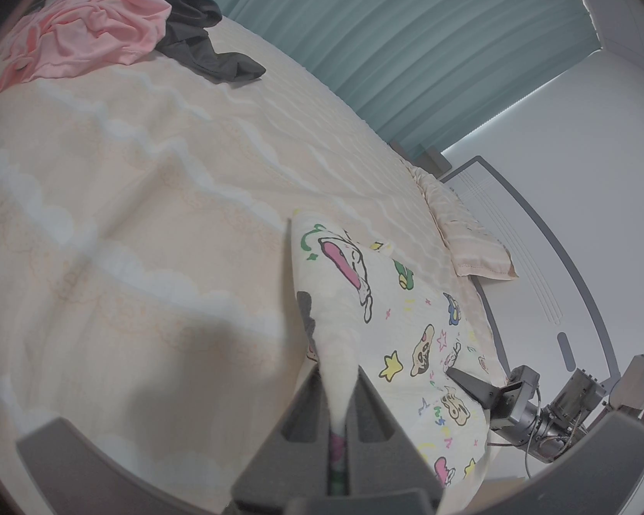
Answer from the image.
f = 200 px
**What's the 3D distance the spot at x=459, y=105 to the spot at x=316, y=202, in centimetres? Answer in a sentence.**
The spot at x=459, y=105 and the spot at x=316, y=202 are 169.7 cm apart.

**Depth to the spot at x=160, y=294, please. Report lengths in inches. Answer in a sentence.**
The spot at x=160, y=294 lies at roughly 3.0 in from the camera.

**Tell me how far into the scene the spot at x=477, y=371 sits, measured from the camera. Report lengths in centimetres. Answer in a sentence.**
Seen from the camera, the spot at x=477, y=371 lies at a depth of 18.7 cm.

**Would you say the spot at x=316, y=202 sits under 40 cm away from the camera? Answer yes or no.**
yes

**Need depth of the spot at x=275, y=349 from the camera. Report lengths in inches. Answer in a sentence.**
The z-distance from the camera to the spot at x=275, y=349 is 3.9 in.

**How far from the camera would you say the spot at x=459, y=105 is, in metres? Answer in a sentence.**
The distance from the camera to the spot at x=459, y=105 is 1.045 m.

